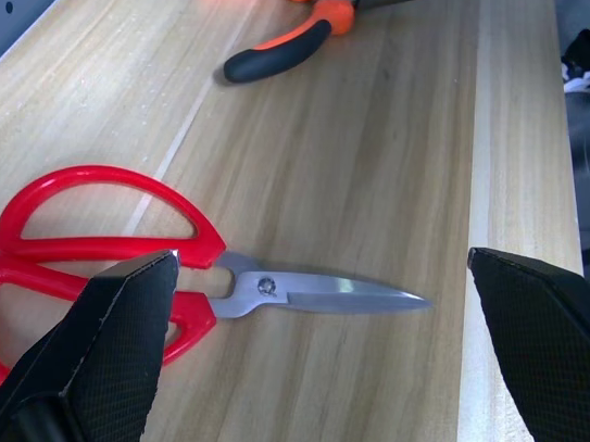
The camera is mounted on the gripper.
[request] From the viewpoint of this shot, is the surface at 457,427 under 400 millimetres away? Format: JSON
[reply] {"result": true}
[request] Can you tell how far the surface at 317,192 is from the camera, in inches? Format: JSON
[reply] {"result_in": 7.5}
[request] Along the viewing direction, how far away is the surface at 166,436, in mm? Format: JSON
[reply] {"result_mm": 134}
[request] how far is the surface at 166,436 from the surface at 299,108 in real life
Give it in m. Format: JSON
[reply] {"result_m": 0.155}
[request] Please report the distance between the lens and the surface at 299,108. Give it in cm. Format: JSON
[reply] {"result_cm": 21.4}
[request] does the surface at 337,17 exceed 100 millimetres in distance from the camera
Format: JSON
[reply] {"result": true}
